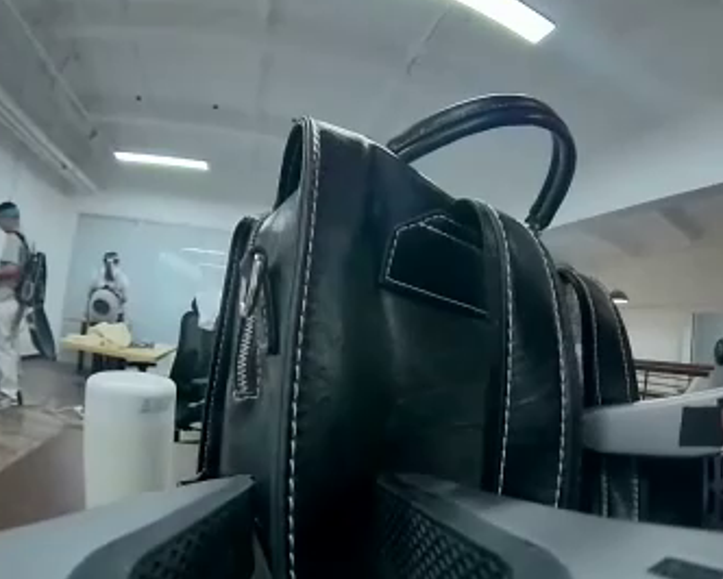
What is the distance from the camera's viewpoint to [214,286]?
195.35 inches

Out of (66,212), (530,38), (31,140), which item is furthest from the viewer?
(66,212)

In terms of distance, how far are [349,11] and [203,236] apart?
3.88 meters

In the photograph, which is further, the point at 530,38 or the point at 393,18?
the point at 393,18

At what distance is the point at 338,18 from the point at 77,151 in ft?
13.55

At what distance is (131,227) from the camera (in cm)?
453.5

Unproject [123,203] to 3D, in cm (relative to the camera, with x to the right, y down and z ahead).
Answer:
(-386.9, -150.0, 452.7)

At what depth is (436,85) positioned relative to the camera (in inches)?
141.17

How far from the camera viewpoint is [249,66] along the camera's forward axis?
10.988 ft

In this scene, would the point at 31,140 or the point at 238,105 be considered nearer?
the point at 31,140

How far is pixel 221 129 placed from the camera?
174.15 inches

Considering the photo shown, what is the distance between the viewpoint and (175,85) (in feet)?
11.60

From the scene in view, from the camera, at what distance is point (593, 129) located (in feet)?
10.97

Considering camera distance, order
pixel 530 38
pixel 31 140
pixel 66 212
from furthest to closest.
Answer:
pixel 66 212, pixel 31 140, pixel 530 38

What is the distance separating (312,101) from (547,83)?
2.83m

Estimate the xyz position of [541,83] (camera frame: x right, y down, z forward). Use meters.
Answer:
(2.028, -2.285, 3.206)

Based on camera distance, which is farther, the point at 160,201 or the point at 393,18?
the point at 160,201

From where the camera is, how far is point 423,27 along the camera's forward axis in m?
2.77

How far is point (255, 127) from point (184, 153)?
4.724 feet

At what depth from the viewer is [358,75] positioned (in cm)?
352.4

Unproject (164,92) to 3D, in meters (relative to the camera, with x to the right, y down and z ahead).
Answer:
(-2.551, -2.722, 3.620)

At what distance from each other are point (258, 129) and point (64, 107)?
280.3 cm

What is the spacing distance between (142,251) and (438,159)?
196.04 inches
